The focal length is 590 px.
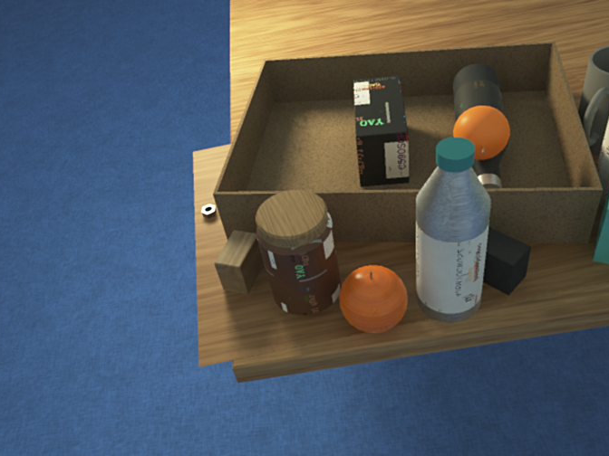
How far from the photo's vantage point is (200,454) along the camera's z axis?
1202 millimetres

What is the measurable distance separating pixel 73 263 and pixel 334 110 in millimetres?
1087

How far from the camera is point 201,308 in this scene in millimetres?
641

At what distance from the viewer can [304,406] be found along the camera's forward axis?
124.8cm

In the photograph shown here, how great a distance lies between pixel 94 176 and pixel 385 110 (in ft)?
4.812

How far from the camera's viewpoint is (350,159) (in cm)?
78.6

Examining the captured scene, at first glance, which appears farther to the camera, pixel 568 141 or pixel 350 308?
pixel 568 141

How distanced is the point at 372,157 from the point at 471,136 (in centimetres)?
12.2

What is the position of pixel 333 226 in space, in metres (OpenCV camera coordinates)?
(0.033, -0.002, 0.668)

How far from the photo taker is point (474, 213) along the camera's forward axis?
0.491m

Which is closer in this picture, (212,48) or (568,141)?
(568,141)

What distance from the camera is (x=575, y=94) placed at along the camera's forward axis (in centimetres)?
82.6

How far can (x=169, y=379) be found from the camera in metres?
1.342

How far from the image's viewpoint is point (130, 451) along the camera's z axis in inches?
48.37

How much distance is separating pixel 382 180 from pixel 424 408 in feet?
2.150

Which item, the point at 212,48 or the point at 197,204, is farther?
the point at 212,48

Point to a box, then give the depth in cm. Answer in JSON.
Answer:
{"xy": [381, 131], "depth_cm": 69.0}

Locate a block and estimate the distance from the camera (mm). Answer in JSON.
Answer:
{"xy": [239, 262], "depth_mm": 619}

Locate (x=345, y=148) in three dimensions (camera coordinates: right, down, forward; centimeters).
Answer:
(5.6, -10.8, 80.5)

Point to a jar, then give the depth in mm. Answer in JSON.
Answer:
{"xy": [298, 251], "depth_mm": 545}
